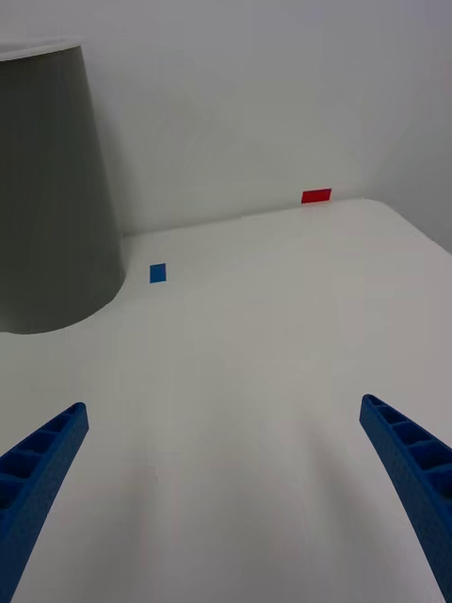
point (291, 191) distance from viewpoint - 535 mm
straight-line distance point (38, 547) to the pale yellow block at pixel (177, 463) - Pale yellow block not found
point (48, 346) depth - 356 mm
